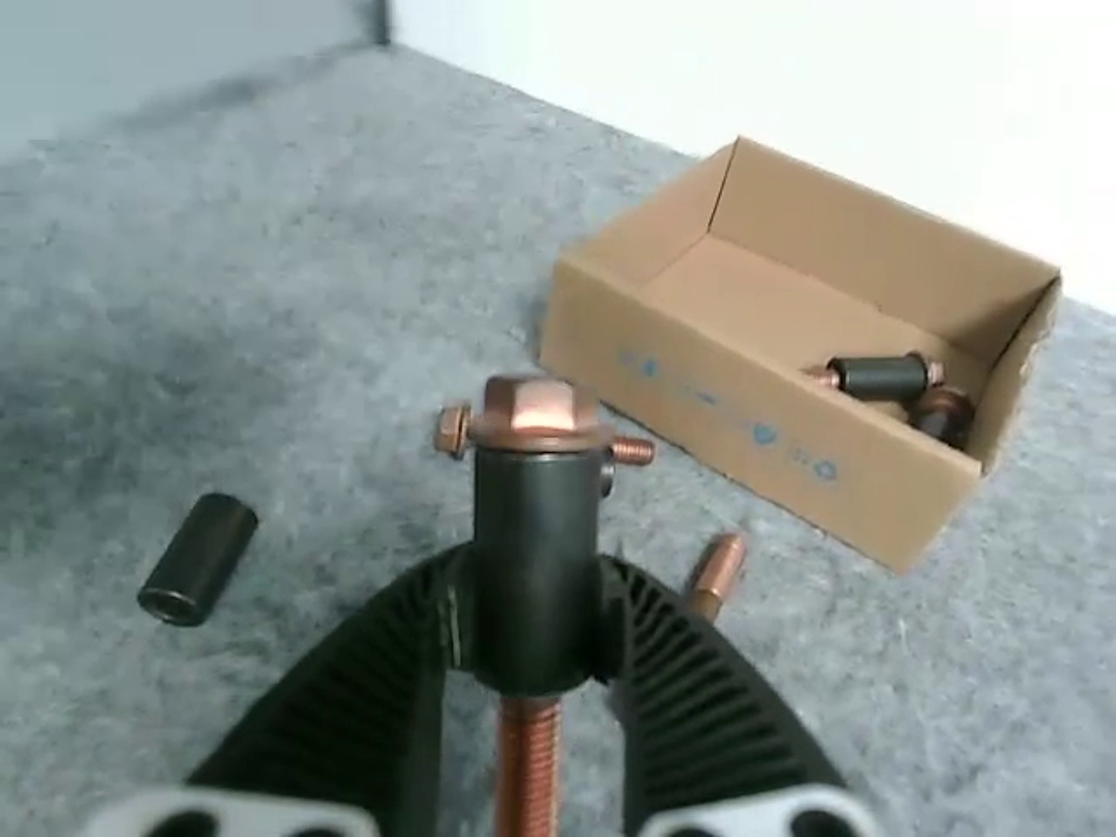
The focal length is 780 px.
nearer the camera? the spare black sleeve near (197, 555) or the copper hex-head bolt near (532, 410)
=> the copper hex-head bolt
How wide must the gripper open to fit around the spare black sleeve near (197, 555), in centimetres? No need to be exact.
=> approximately 2 centimetres
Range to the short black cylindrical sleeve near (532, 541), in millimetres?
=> approximately 107 millimetres
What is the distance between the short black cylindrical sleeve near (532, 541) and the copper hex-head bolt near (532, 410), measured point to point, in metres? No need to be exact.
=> approximately 0.02 metres
